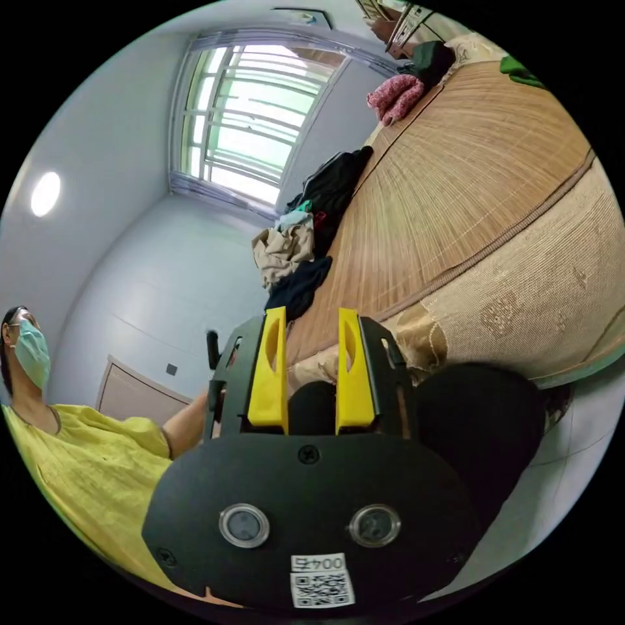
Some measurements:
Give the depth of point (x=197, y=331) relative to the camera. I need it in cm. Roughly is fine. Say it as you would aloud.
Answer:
one hundred eighty-nine centimetres
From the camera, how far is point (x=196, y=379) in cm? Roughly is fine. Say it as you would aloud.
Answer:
one hundred seventy centimetres
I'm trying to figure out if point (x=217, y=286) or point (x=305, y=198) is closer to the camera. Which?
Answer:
point (x=305, y=198)
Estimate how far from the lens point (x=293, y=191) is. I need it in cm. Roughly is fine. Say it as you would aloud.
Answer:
two hundred thirty-one centimetres
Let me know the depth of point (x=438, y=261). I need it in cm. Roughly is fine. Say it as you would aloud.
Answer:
nineteen centimetres
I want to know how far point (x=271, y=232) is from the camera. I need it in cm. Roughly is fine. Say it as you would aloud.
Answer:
one hundred three centimetres
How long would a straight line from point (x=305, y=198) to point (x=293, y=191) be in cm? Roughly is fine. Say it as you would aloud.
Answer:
one hundred eighty-one centimetres
